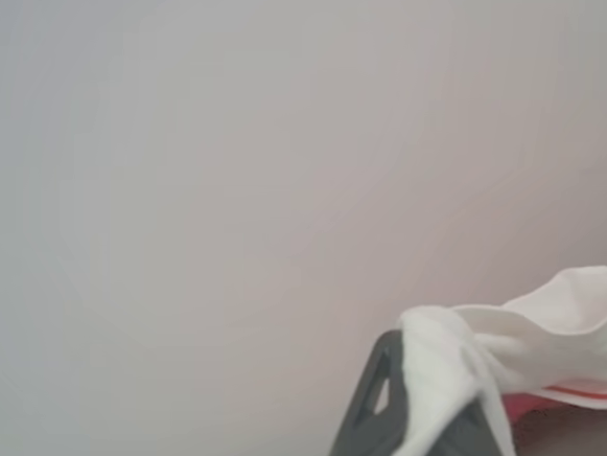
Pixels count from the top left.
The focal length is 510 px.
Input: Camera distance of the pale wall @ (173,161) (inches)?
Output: The range from the camera to the pale wall @ (173,161) is 11.9 inches.
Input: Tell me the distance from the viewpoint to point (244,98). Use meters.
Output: The estimated depth of point (244,98) from the camera is 0.295 meters.
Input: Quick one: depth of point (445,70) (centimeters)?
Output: Looking through the camera, point (445,70) is about 31.1 centimeters away.
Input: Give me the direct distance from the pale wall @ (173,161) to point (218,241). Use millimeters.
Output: The segment joining the pale wall @ (173,161) and point (218,241) has a length of 55 millimeters.
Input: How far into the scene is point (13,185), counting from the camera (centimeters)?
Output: Measured from the camera, point (13,185) is 29.2 centimeters away.
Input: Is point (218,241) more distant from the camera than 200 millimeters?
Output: yes
